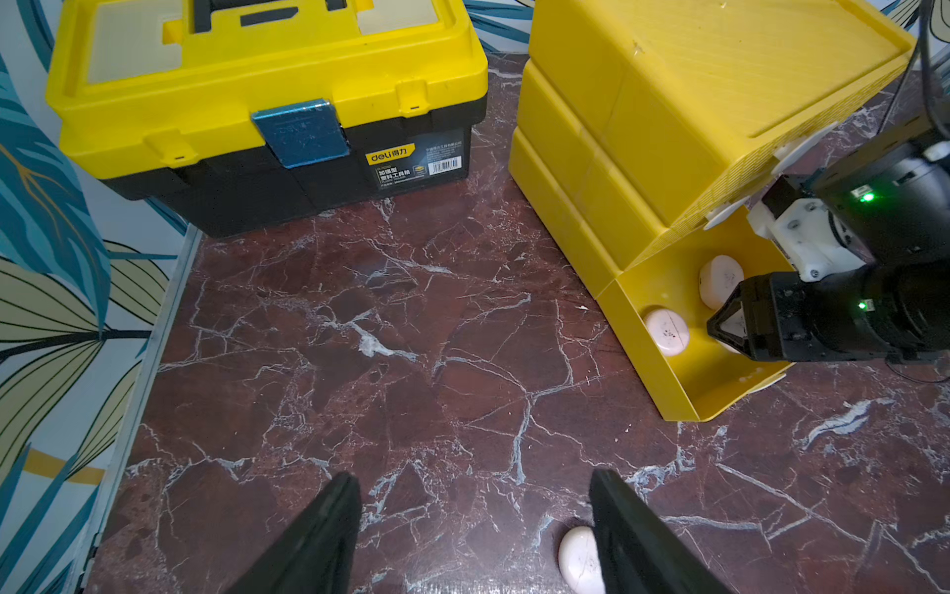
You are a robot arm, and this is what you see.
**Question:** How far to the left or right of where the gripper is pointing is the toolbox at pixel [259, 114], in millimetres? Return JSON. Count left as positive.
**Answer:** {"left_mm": 180}

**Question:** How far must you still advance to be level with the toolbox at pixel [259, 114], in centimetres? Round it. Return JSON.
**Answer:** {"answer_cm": 25}

